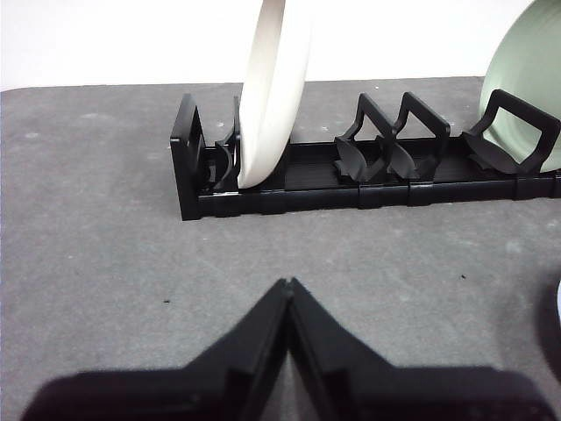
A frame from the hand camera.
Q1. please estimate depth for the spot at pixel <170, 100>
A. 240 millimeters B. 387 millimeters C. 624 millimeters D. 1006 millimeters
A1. C

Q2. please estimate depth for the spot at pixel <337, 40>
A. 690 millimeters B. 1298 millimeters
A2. A

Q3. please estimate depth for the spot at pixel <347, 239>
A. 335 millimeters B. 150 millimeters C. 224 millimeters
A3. A

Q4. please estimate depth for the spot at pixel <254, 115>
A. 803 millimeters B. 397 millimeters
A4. B

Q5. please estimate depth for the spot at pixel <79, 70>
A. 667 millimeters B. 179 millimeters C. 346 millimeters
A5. A

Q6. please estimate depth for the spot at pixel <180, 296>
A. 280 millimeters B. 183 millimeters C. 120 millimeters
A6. A

